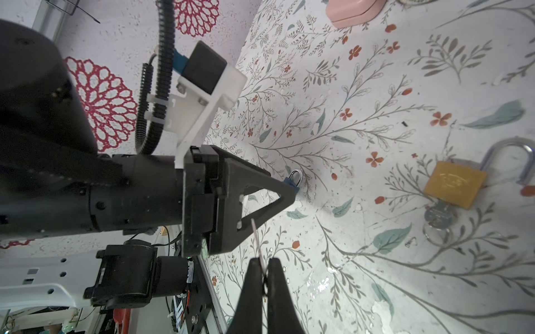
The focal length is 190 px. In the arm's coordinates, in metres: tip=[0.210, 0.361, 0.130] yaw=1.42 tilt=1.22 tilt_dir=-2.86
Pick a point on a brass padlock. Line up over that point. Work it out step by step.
Brass padlock: pixel (454, 184)
Spot straight below the gripper: (364, 274)
Error right in the image: about 0.079 m
Error up in the image: about 0.045 m
Image right, in the arm's axes = (cos(yaw), sin(yaw)) = (cos(1.42), sin(1.42)) = (0.150, 0.989)
Image up, in the arm's axes = (-sin(yaw), cos(yaw)) = (-0.989, 0.150)
Move = error right * image right + error up * image up = 0.079 * (0.150, 0.989) + 0.045 * (-0.989, 0.150) = (-0.033, 0.085) m
Goal = tip + move = (0.210, 0.361) + (-0.033, 0.085) = (0.177, 0.446) m
Distance to move = sqrt((-0.033)^2 + 0.085^2) = 0.091 m
Lined up before moving (within 0.02 m)? 0.091 >= 0.02, so no
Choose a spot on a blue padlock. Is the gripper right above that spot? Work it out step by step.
Blue padlock: pixel (296, 171)
Spot straight below the gripper: (364, 274)
Error right in the image: about -0.050 m
Error up in the image: about 0.111 m
Image right, in the arm's axes = (cos(yaw), sin(yaw)) = (cos(1.42), sin(1.42)) = (0.150, 0.989)
Image up, in the arm's axes = (-sin(yaw), cos(yaw)) = (-0.989, 0.150)
Move = error right * image right + error up * image up = -0.050 * (0.150, 0.989) + 0.111 * (-0.989, 0.150) = (-0.117, -0.033) m
Goal = tip + move = (0.210, 0.361) + (-0.117, -0.033) = (0.093, 0.328) m
Distance to move = sqrt((-0.117)^2 + (-0.033)^2) = 0.122 m
Lined up (within 0.02 m)? 0.122 >= 0.02, so no
